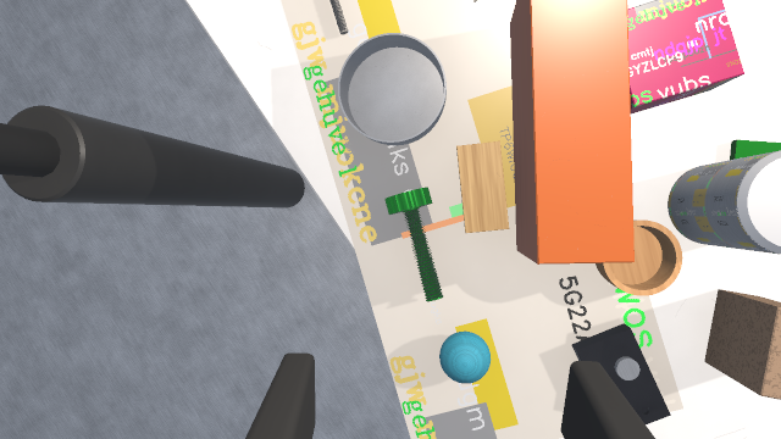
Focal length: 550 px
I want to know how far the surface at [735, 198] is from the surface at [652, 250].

0.116 meters

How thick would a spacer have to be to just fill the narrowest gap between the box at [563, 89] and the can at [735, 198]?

0.065 meters

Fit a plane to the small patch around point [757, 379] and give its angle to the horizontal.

89 degrees

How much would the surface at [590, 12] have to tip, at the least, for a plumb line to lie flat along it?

90 degrees

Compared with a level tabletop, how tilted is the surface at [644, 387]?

0 degrees

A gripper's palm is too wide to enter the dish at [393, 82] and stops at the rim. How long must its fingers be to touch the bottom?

0.030 meters

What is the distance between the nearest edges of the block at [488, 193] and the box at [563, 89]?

0.008 meters

